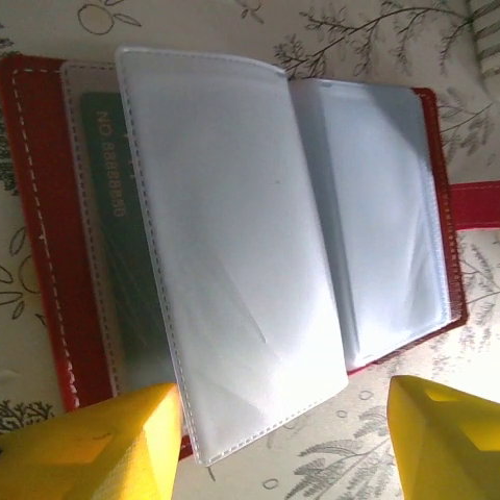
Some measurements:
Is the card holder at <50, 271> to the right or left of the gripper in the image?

left

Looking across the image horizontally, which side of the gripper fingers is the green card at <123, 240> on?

left

